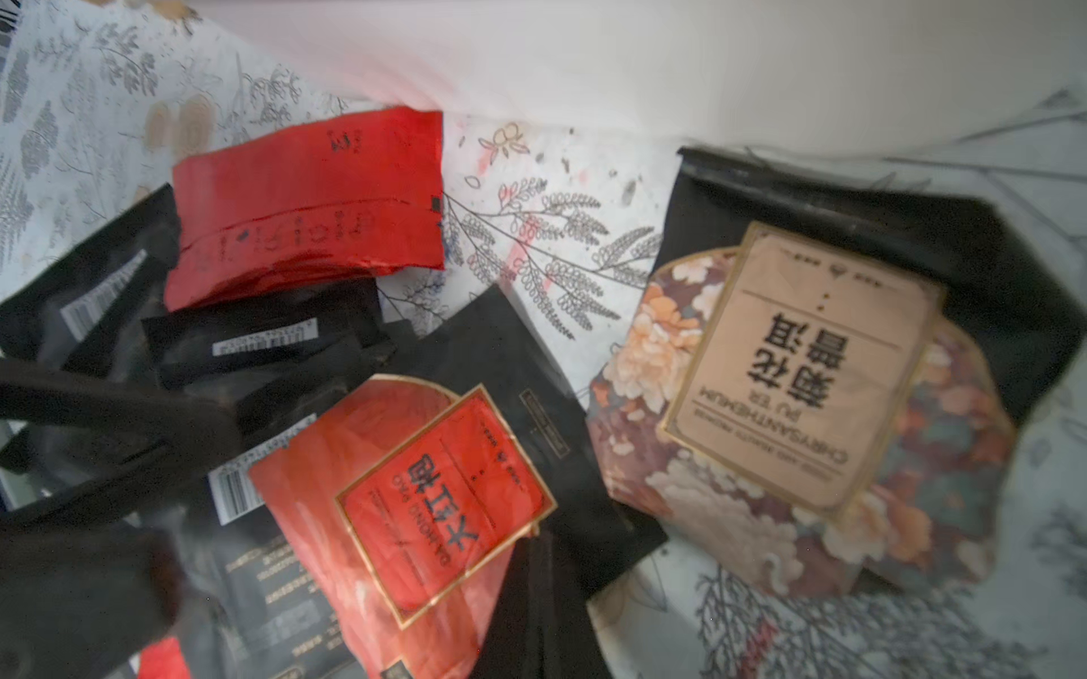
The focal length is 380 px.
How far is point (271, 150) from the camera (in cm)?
12.4
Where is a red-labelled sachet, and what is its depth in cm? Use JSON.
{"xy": [303, 206], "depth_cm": 11.8}
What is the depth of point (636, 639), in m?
0.095
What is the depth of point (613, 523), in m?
0.097
